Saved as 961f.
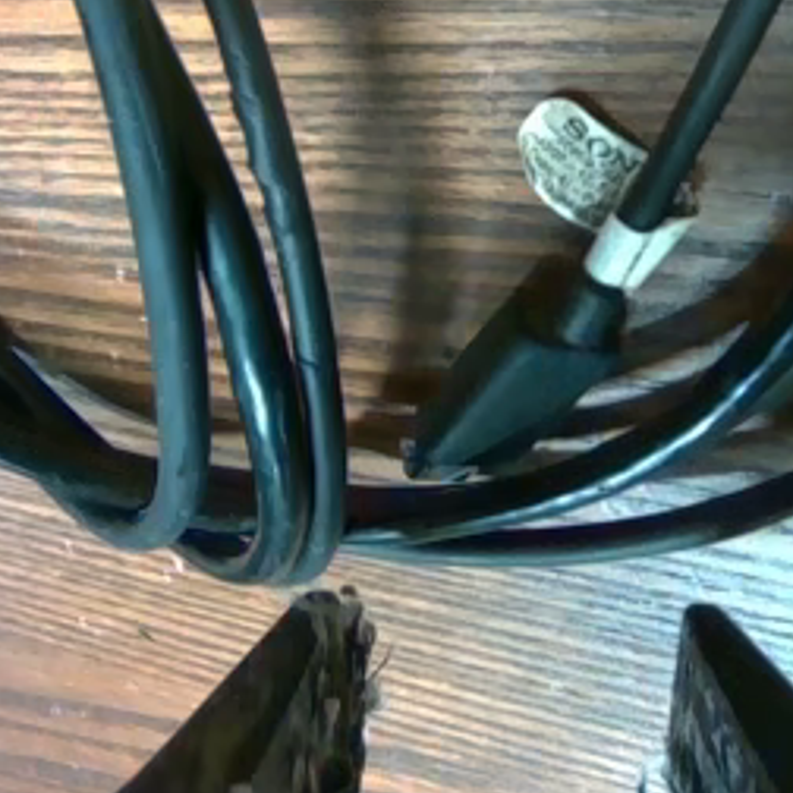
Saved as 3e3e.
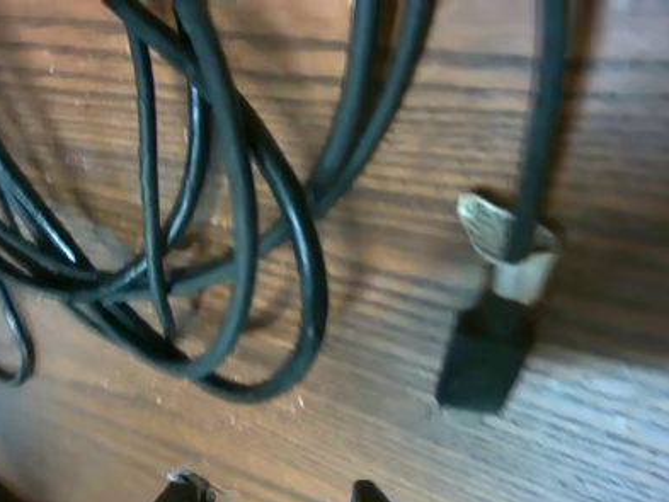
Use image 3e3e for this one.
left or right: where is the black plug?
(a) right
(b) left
(a) right
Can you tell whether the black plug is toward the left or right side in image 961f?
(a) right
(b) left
(a) right
